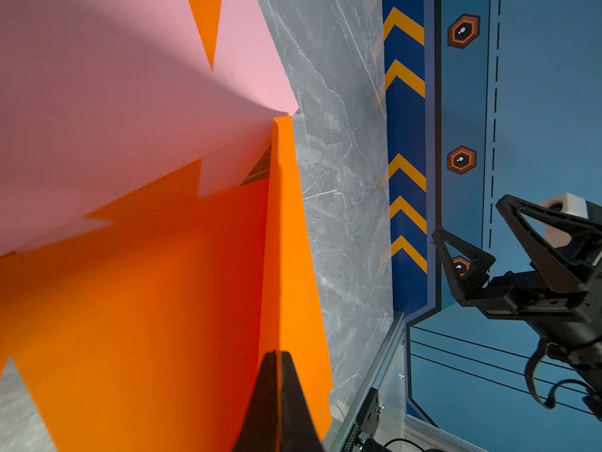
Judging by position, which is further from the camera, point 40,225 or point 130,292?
point 130,292

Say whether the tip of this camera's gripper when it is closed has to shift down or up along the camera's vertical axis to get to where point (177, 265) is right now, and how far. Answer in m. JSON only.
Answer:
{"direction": "up", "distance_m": 0.027}

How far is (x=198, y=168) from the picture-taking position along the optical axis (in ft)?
0.502

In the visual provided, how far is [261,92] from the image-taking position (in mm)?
197

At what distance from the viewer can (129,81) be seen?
0.389 feet

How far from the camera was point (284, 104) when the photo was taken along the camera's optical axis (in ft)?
0.728

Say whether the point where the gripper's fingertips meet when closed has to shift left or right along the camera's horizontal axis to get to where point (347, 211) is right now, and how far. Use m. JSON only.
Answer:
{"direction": "right", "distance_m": 0.068}

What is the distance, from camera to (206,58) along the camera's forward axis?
0.508 feet

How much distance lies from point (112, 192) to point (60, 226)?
25mm

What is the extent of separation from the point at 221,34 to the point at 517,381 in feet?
2.362

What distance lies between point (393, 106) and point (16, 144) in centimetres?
55.7

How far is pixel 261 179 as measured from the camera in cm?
20.1

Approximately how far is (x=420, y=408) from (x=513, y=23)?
757 mm

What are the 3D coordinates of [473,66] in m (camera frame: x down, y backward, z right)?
(-0.249, -0.445, 0.285)

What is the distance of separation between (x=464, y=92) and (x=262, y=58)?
0.417 meters

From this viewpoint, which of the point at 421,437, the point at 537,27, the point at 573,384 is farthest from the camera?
the point at 421,437

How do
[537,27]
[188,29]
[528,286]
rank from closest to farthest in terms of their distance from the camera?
[188,29] → [528,286] → [537,27]

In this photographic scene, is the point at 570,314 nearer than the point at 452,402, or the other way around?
the point at 570,314

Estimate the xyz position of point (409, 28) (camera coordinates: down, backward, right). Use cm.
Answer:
(-33.8, -47.5, 19.6)

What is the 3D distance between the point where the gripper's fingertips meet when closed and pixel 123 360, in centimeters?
8.7

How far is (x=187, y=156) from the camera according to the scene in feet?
0.481

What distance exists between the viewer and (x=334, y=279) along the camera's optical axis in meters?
0.317

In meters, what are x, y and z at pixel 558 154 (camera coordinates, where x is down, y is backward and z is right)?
(-0.102, -0.421, 0.391)

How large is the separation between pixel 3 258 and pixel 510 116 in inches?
23.50

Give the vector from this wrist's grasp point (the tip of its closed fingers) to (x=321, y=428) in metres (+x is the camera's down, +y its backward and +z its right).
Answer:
(0.164, -0.194, 0.030)

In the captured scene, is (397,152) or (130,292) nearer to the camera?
(130,292)

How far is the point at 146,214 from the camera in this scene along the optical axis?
5.03 inches
